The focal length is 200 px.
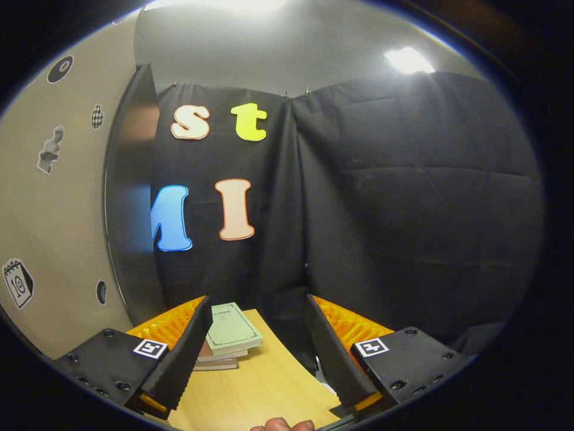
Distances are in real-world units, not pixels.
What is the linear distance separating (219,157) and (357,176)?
23.96 inches

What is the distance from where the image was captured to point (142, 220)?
38.8 centimetres

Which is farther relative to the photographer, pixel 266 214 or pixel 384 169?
pixel 266 214

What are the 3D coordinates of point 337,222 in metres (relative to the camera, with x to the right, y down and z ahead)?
(0.220, 0.035, 0.811)

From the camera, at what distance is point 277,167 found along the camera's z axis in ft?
3.014

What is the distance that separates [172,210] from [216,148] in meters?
0.378

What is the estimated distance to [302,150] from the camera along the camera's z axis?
0.969m

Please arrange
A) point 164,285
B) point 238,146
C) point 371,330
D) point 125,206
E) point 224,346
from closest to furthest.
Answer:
point 371,330
point 125,206
point 224,346
point 164,285
point 238,146

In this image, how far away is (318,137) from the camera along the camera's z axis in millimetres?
895

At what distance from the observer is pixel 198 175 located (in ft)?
2.397

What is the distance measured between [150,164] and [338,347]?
62.4 cm

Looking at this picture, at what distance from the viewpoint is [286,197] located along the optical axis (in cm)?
91.5

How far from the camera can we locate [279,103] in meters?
1.005

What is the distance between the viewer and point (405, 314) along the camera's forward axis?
544mm

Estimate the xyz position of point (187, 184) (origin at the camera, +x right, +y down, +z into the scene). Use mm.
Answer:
(-401, -149, 698)

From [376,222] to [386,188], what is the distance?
0.501ft

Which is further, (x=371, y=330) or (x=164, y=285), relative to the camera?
(x=164, y=285)

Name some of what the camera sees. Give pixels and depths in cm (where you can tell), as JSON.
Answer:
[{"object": "open door", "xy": [53, 221]}, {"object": "wooden table", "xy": [256, 389]}, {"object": "black cloth wall", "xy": [400, 209], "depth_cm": 62.5}]
